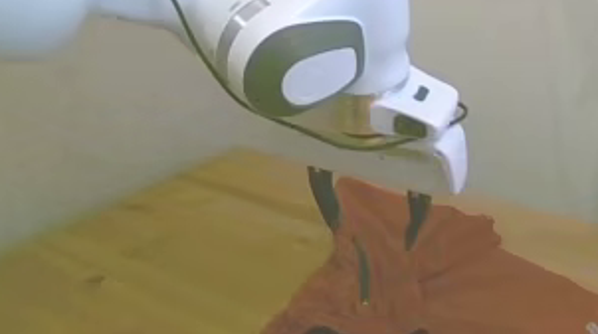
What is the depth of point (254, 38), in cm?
61.4
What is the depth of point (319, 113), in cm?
76.2
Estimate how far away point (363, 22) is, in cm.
65.2
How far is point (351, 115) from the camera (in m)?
0.710
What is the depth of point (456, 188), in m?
0.738
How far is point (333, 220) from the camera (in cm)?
84.5
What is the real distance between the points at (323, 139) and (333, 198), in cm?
8.6
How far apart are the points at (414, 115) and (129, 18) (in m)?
0.259
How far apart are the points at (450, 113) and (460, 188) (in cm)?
7.8
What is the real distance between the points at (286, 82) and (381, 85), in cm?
11.0
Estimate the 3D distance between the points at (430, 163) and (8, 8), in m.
0.407
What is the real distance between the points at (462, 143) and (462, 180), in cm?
3.7
